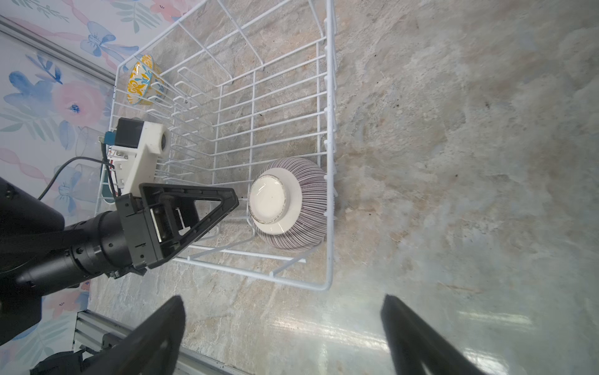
How far forward is the rack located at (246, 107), measured from the fingertips along where the gripper points? A rough figure will do.
Answer:
about 13 in
Is the rack further left than the gripper is?
Answer:
yes
